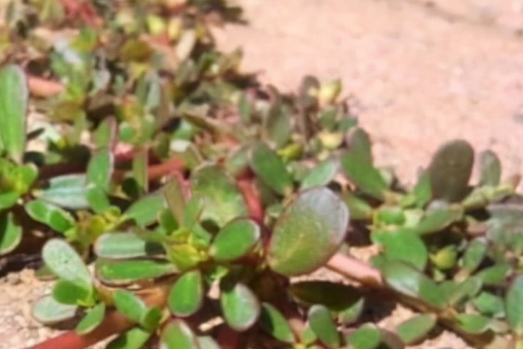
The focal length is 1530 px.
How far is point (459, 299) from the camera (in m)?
0.252
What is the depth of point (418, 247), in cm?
26.0
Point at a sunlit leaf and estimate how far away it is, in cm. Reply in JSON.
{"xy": [308, 232], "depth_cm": 23.1}
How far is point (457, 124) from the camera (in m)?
0.308
